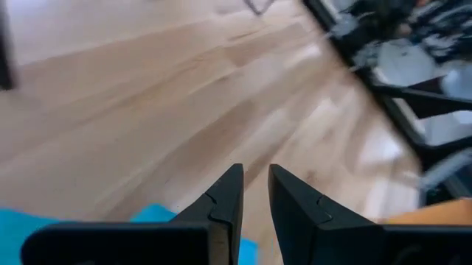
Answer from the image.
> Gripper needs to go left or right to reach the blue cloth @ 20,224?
Going by the photo, left.
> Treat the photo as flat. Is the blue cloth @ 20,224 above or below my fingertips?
In the photo, the blue cloth @ 20,224 is below the fingertips.
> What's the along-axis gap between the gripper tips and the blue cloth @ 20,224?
The blue cloth @ 20,224 is 3.7 cm ahead.
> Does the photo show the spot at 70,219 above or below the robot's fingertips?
The spot at 70,219 appears below the robot's fingertips in the photo.
